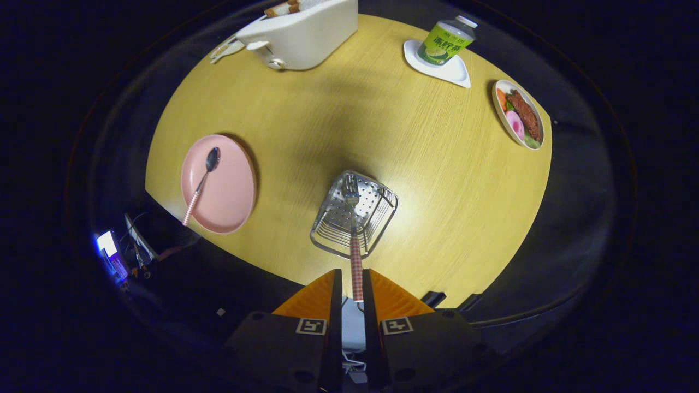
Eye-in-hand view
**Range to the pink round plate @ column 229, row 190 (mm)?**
275 millimeters

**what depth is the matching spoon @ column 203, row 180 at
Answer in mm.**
269 millimeters

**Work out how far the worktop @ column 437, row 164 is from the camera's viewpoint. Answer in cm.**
26.0 centimeters

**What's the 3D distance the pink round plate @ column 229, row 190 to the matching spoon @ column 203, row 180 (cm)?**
8.5 centimeters

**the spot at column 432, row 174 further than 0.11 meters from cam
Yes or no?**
yes

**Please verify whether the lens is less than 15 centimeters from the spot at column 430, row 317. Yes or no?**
yes

